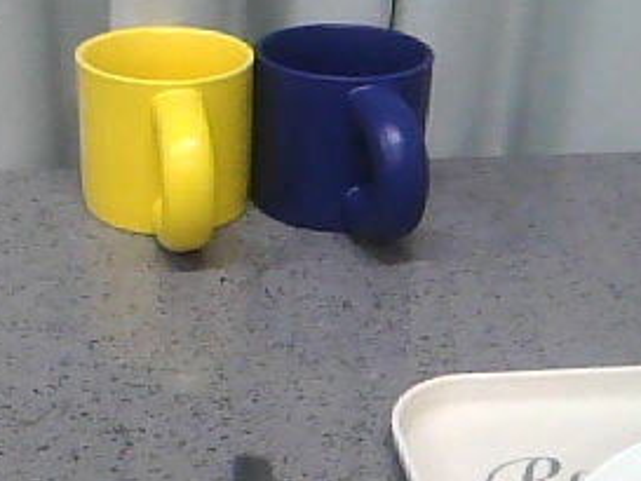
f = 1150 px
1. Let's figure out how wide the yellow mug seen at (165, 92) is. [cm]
About 8.3 centimeters
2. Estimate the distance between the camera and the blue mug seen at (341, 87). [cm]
About 53.6 centimeters
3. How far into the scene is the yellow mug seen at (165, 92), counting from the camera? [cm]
About 53.2 centimeters
